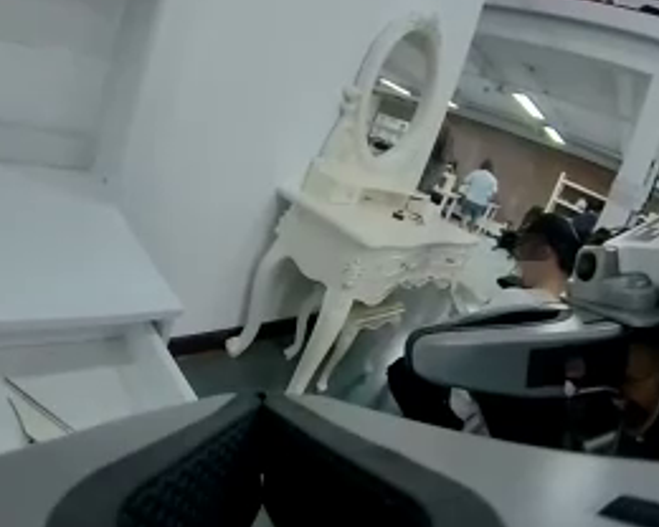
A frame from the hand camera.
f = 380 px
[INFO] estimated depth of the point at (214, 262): 135 cm
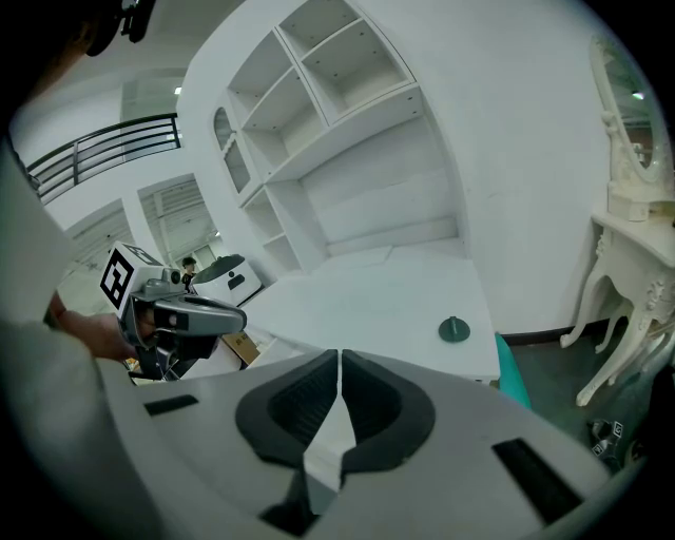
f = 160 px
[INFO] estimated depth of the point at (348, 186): 71 cm
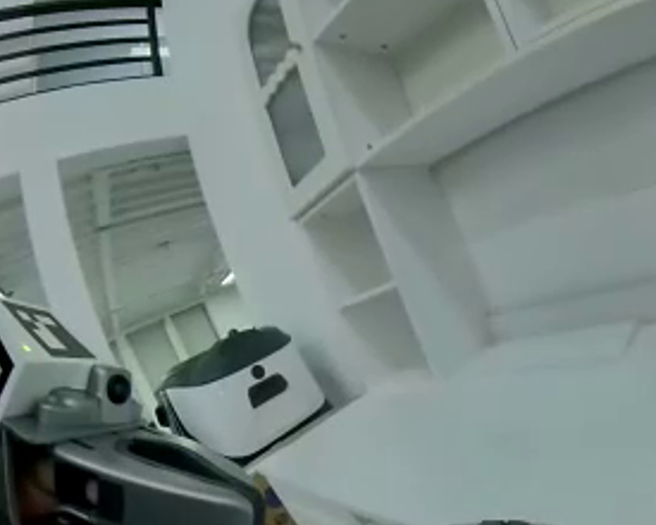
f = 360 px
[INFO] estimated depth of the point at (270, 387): 142 cm
